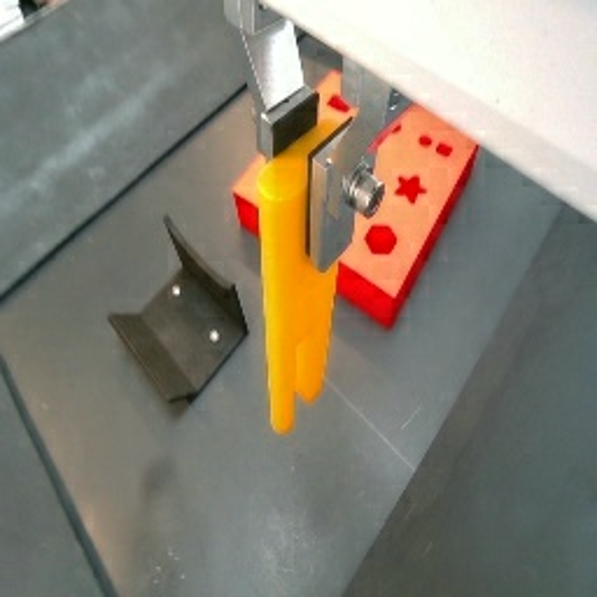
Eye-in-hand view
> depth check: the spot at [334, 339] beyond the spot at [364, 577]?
yes
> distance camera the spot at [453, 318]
407 mm
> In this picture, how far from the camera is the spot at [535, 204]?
464 mm
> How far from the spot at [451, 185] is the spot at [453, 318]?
118 mm
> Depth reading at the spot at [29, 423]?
406 mm
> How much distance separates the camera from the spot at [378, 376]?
387 mm
